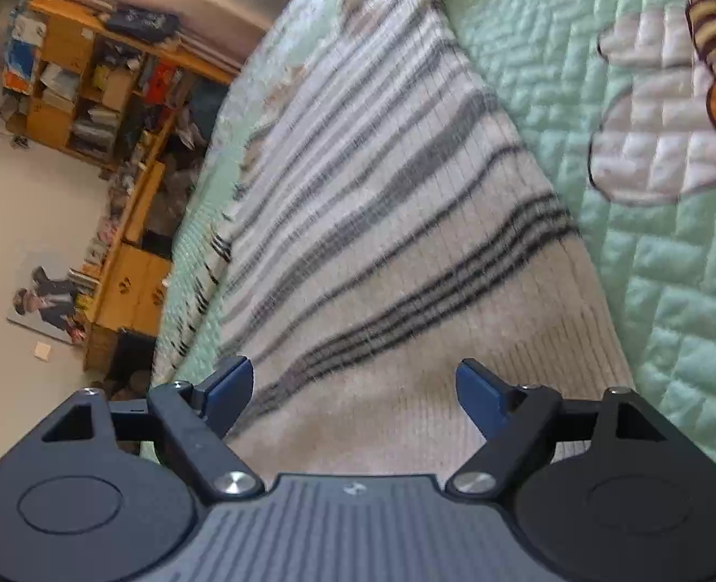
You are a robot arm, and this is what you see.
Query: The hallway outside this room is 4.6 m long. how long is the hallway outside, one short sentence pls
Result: The hallway is 4.6 m long.
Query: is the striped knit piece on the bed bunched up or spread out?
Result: spread out
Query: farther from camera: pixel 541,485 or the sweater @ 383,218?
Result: The sweater @ 383,218.
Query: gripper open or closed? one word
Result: open
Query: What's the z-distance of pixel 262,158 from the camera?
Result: About 58.2 centimetres.
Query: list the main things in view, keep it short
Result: striped knit fabric, green quilted bedspread, wooden shelves, wall poster, gripper
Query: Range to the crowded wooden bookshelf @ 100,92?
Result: About 194.2 centimetres.
